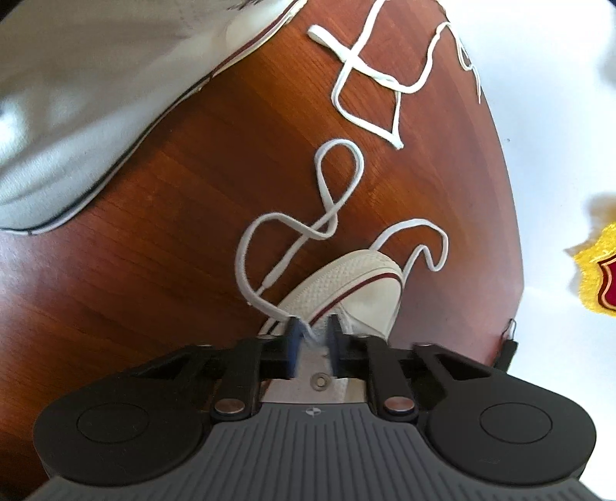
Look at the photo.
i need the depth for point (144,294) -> Point (144,294) appears at a camera distance of 5.3 inches.
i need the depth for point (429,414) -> Point (429,414) appears at a camera distance of 2.2 inches.
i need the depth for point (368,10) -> Point (368,10) appears at a camera distance of 7.5 inches.
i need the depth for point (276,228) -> Point (276,228) appears at a camera distance of 7.2 inches.
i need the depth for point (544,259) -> Point (544,259) appears at a camera distance of 29.2 inches.
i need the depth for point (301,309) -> Point (301,309) appears at a camera distance of 6.9 inches.
